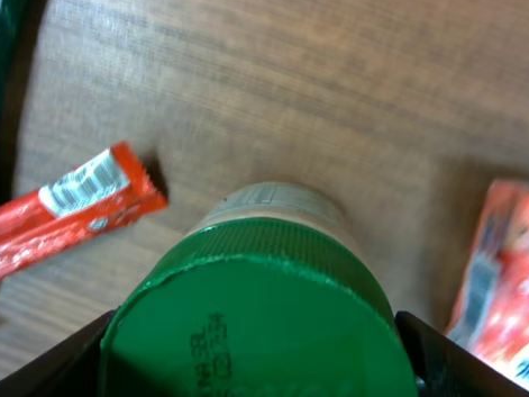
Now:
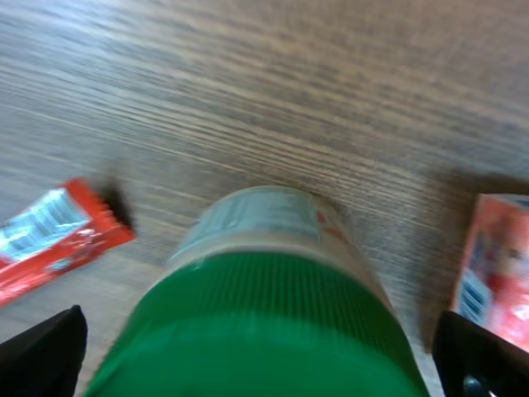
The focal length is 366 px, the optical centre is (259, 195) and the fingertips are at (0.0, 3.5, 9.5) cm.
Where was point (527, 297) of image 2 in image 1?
out of view
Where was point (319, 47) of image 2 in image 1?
[350, 39]
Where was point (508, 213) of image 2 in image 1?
[517, 192]
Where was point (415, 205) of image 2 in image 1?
[430, 189]
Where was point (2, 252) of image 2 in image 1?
[49, 207]
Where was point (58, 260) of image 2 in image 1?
[97, 219]
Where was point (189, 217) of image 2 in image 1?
[218, 191]
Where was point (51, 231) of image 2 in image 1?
[94, 190]
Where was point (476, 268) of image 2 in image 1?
[486, 247]
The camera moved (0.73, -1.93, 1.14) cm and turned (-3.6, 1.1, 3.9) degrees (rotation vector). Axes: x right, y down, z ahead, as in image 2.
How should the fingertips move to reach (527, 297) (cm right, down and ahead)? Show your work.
Same point in image 1: out of view, so can't triangulate
Depth by eye ≈ 10.7 cm
Right of the camera ≈ 8.0 cm
Down from the camera ≈ 3.0 cm
Offset = (right, down, depth) - fingertips = (8.0, 3.0, 10.7) - (0.0, 3.5, 9.5) = (8.0, -0.5, 1.2) cm
Would the fingertips close on that exact spot? no
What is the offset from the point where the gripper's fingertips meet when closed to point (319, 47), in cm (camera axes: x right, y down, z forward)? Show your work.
Same point in image 1: (350, 39)
Lens distortion: small
Without the rotation = (350, 39) rotated by (3.6, -1.1, -3.9) degrees = (333, 6)
Disparity in y = 6 - 47 = -41 px
Pixels from centre = 6 - 195 = -189 px
Depth = (focal length · move down - pixels from centre · move ahead) / disparity = (366 · (-1.93) - (-189) · 1.14) / (-41) = (-706.38 - (-215.46)) / (-41) = -490.92 / (-41) = 12.0 cm
Right of the camera = (x - centre x) · depth / focal length = (319 - 259) · 12.0 / 366 = 2.0 cm
Down from the camera = (y - centre y) · depth / focal length = (47 - 195) · 12.0 / 366 = -4.9 cm
Offset = (right, down, depth) - fingertips = (2.0, -4.9, 12.0) - (0.0, 3.5, 9.5) = (2.0, -8.4, 2.5) cm
Would the fingertips close on that exact spot? no
